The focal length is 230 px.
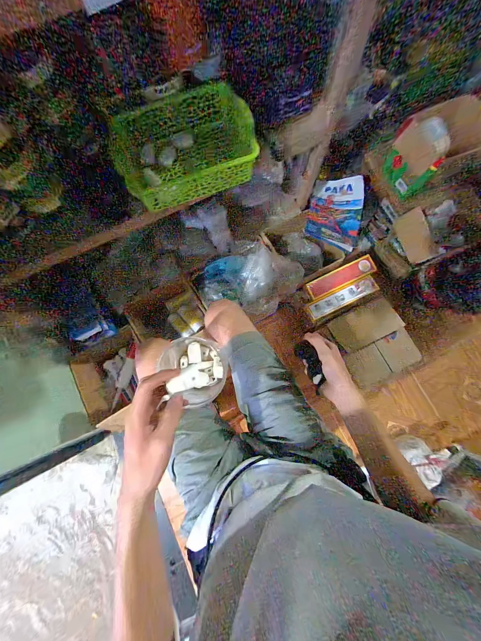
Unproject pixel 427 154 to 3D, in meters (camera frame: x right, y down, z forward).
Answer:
(0.631, -0.562, 0.793)

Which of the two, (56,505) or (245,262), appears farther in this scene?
(56,505)

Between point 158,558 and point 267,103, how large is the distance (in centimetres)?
92.3

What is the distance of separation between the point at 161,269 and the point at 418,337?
1.16 metres

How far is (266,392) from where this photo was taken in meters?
0.48

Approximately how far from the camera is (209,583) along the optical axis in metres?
0.30

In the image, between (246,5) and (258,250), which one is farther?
(258,250)

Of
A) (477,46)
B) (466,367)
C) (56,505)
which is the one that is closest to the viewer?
(477,46)

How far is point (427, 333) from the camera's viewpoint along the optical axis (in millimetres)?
1016

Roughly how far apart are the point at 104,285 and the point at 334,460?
818 mm

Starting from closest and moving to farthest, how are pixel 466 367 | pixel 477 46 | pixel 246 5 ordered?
pixel 246 5 < pixel 477 46 < pixel 466 367

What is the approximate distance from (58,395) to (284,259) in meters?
0.91

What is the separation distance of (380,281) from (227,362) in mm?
957

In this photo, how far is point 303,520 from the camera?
0.989 feet

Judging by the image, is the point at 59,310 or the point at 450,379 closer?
the point at 59,310

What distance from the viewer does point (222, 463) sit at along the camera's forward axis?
1.541ft

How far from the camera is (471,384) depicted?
90.1 cm

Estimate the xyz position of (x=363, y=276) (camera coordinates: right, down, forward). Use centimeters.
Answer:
(49.0, -17.7, 93.5)

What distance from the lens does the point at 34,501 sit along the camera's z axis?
3.270 ft

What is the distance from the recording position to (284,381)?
18.91 inches

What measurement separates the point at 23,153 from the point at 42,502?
4.253ft

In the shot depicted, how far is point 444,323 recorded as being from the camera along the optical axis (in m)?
0.92

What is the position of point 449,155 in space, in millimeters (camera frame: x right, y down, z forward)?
(668, -527, 751)
